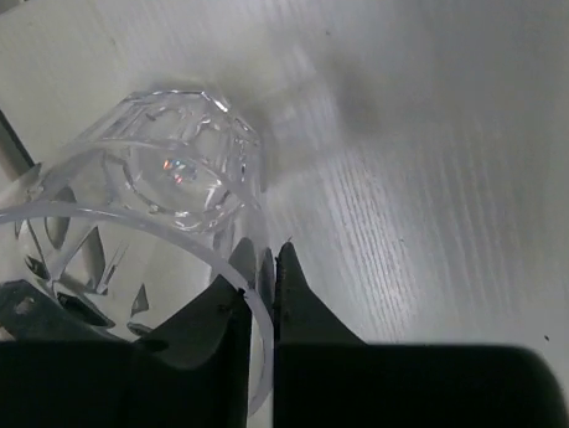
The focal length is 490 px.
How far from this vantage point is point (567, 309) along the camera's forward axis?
171mm

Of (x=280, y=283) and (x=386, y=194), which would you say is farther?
(x=386, y=194)

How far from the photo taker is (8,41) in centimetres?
19.8

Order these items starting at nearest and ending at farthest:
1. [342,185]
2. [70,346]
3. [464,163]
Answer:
[70,346]
[464,163]
[342,185]

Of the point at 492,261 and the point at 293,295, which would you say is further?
the point at 492,261

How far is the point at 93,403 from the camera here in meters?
0.032

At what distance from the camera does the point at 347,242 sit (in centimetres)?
19.1

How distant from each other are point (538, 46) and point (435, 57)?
0.089 feet

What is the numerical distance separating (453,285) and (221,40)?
0.122 m

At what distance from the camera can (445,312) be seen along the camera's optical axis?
192 millimetres

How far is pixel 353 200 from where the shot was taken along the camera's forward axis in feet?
0.586

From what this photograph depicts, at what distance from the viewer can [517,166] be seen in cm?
14.9

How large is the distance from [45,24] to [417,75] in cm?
14.3

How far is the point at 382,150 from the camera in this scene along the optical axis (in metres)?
0.163

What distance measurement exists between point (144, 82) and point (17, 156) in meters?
0.098

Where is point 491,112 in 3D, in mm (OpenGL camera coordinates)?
(62, 30, -143)

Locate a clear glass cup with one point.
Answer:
(169,171)

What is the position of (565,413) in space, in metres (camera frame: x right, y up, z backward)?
(0.019, -0.013, -0.033)
